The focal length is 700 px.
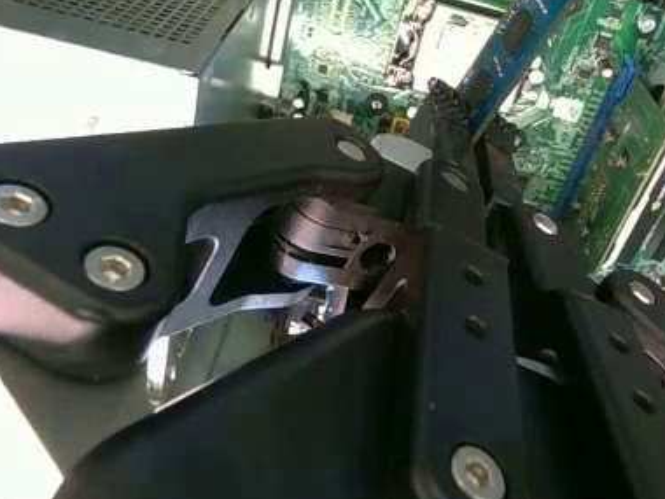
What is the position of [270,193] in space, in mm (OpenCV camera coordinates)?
(-9, -8, 102)

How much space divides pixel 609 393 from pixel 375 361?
2.8 cm

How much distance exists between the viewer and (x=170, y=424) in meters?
0.066

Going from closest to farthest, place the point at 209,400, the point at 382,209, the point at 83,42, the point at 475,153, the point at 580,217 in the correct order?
the point at 209,400, the point at 382,209, the point at 475,153, the point at 83,42, the point at 580,217

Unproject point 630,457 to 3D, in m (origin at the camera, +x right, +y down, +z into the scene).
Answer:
(0.032, 0.022, 0.073)

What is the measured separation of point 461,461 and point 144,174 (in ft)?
0.171

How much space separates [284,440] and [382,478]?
1.0cm

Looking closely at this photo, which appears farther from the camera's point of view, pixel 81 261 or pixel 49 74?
pixel 49 74

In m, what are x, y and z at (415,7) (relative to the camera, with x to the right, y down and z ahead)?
(0.039, -0.112, 0.313)

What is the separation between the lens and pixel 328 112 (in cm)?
35.5

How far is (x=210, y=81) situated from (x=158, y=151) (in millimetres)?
127

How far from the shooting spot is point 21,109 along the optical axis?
20.9 centimetres

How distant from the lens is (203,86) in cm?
20.8

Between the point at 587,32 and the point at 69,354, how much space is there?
0.987 ft

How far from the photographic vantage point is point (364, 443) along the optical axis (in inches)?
2.83

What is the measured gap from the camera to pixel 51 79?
202 mm

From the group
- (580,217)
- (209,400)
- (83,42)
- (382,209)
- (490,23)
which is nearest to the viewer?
(209,400)

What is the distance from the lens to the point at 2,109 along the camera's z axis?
21.0 cm

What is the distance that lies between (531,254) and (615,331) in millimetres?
25

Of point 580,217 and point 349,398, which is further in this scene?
point 580,217

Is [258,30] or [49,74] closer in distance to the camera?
[49,74]

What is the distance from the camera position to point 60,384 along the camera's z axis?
0.243 feet

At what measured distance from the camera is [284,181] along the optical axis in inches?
4.08
